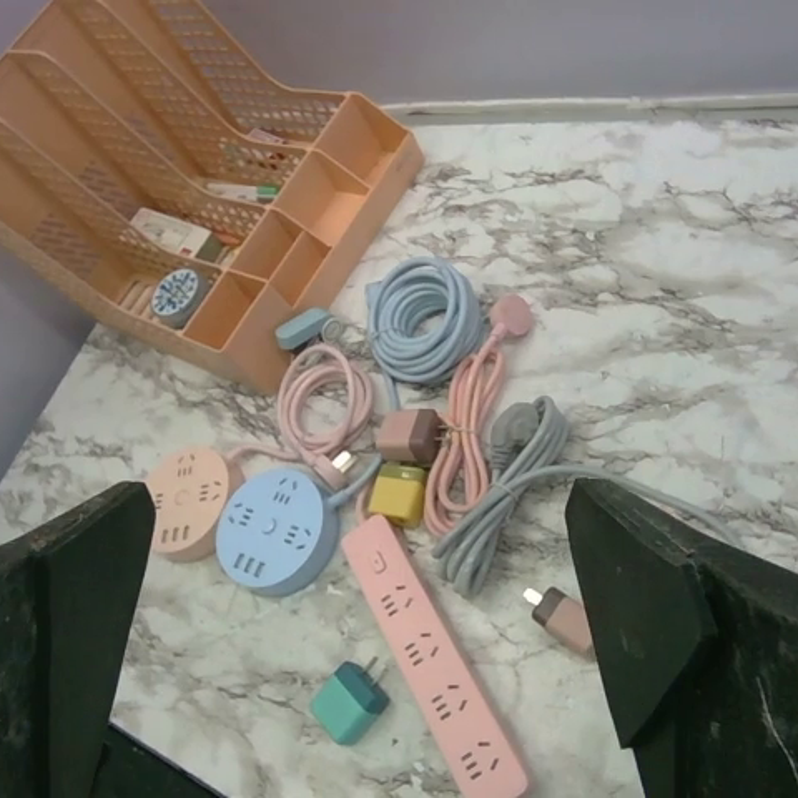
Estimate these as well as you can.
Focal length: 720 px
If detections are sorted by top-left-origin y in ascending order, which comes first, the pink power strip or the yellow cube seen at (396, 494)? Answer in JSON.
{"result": "the yellow cube"}
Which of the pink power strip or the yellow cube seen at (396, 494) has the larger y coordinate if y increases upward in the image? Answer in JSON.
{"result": "the yellow cube"}
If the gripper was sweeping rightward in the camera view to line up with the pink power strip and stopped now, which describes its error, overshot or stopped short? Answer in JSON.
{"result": "stopped short"}
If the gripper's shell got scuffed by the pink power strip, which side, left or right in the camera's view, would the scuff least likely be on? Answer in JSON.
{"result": "left"}
